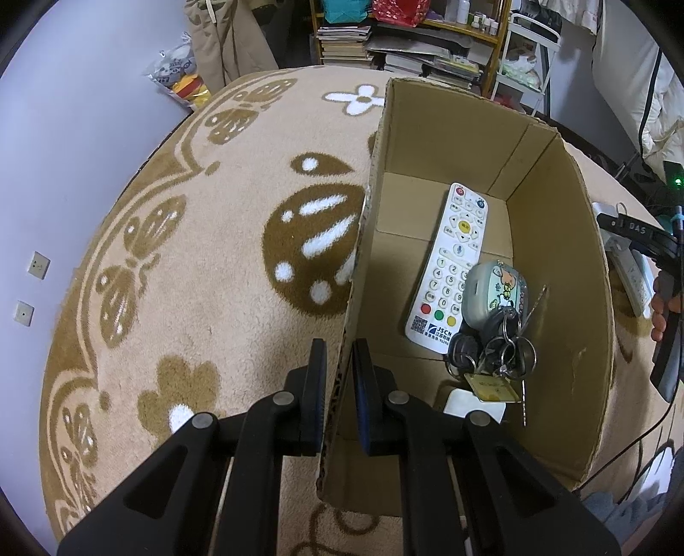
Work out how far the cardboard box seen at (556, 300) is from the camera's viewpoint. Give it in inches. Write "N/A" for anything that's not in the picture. ~5.4 inches.
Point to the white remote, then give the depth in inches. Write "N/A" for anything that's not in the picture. (449, 265), 7.4 inches
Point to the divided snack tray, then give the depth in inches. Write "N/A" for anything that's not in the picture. N/A
